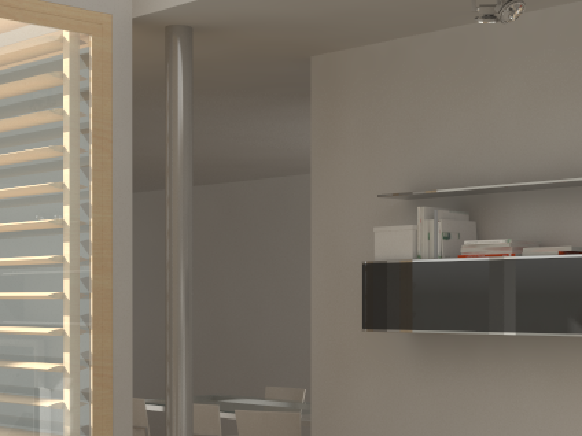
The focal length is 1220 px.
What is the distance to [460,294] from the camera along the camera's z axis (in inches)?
195

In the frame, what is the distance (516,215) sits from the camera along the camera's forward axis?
5131 mm

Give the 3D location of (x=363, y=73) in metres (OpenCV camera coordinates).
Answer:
(0.35, -0.69, 5.85)

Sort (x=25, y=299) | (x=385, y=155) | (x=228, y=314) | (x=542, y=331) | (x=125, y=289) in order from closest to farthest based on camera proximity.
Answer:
(x=542, y=331), (x=25, y=299), (x=125, y=289), (x=385, y=155), (x=228, y=314)

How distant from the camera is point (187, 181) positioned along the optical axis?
543 cm

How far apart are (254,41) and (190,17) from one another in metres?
0.55

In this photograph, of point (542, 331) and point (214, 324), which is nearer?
point (542, 331)

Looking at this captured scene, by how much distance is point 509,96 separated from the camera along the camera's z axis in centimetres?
519

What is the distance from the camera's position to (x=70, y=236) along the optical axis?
16.7ft

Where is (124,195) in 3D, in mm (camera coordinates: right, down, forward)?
(-711, -93, 5275)

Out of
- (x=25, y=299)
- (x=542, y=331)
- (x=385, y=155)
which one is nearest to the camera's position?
(x=542, y=331)

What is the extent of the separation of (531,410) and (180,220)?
1736 mm

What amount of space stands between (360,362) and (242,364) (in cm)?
662

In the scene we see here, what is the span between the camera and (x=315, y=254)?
6.04 metres

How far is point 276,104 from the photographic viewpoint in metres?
7.62

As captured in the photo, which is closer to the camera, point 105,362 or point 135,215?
point 105,362

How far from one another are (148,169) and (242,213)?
1375 millimetres

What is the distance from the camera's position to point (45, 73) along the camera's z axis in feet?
16.6

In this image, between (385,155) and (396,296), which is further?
(385,155)

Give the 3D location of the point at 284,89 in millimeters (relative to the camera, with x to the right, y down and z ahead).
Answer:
(-32, -733, 7083)

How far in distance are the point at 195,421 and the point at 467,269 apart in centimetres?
352

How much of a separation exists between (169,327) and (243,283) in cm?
695

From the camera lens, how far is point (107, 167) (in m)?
5.23
